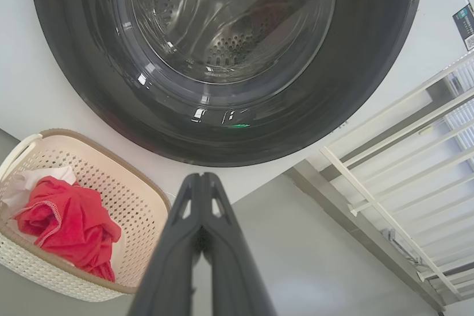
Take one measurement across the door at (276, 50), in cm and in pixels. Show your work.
Physical size ≈ 47.6 cm
Endpoints: (51, 50), (400, 50)
Size in the image = 400 - 51 = 349 px
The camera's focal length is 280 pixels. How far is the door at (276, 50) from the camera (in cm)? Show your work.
Distance from the camera = focal length × physical size / size in the image = 280 × 47.6 / 349 = 38.2 cm
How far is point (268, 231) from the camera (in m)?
1.032
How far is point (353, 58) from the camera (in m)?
0.367
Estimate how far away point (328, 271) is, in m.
1.192
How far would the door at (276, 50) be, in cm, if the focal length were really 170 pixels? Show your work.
Distance from the camera = focal length × physical size / size in the image = 170 × 47.6 / 349 = 23.2 cm
